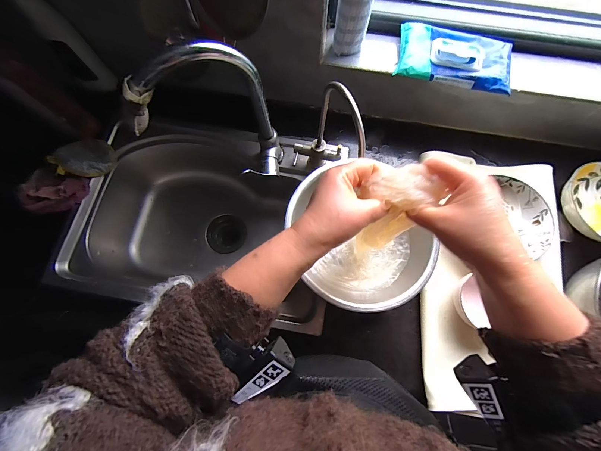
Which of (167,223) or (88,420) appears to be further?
(167,223)

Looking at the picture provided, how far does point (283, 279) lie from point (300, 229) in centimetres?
4.9

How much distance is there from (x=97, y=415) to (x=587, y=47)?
1016 millimetres

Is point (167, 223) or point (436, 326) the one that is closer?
point (436, 326)

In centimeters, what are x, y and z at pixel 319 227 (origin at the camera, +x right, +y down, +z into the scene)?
(1.7, 0.2, 23.9)

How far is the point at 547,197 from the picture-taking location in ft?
1.837

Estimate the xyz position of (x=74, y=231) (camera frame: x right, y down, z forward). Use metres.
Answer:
(-0.499, 0.014, 0.577)

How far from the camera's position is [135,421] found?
0.629 feet

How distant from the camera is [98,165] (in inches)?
22.81

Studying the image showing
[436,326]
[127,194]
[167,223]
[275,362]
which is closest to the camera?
[275,362]

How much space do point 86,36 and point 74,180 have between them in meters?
0.315

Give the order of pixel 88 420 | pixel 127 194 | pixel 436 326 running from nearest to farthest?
1. pixel 88 420
2. pixel 436 326
3. pixel 127 194

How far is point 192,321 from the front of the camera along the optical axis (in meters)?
0.214

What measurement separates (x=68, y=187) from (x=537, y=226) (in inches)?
38.46

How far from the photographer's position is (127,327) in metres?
0.220

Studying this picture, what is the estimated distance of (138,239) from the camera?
691 mm

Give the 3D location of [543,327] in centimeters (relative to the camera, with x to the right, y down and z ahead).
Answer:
(18.9, 8.0, 20.4)

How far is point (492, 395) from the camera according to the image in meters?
0.229

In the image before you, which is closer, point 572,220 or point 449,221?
point 449,221

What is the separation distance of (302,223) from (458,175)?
0.472 ft

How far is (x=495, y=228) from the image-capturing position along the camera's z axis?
0.208 m

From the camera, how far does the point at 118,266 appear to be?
0.649 m

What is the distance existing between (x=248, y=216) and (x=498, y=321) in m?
0.637
